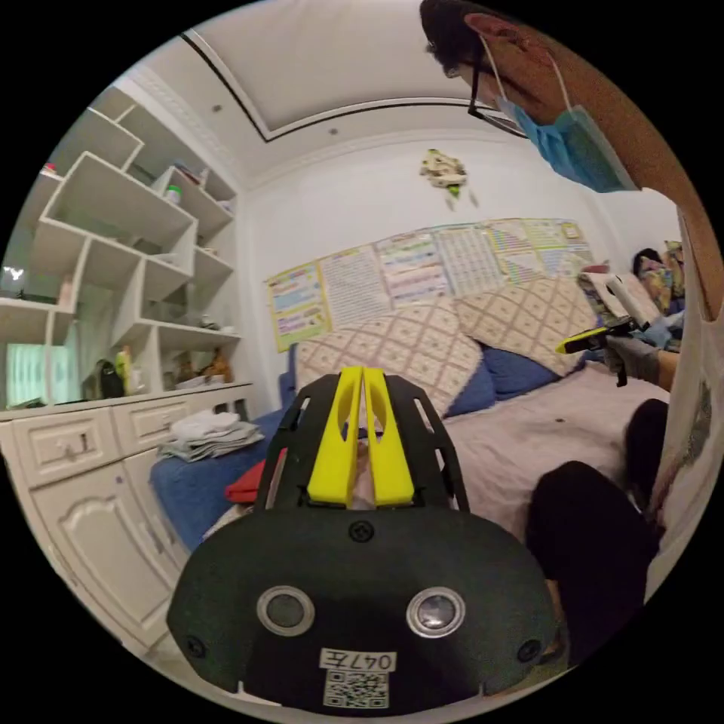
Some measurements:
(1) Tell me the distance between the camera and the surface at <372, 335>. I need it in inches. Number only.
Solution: 48.9
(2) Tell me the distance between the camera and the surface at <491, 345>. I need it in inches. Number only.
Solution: 42.8
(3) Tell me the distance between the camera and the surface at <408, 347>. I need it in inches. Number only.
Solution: 45.3
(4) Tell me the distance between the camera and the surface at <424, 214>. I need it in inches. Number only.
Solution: 63.5
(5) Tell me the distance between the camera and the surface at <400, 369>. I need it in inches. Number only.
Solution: 42.9
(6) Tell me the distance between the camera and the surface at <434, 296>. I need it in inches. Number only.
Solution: 62.8
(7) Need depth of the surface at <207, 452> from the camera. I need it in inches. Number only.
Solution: 24.9
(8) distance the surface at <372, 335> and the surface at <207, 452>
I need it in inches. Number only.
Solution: 40.0
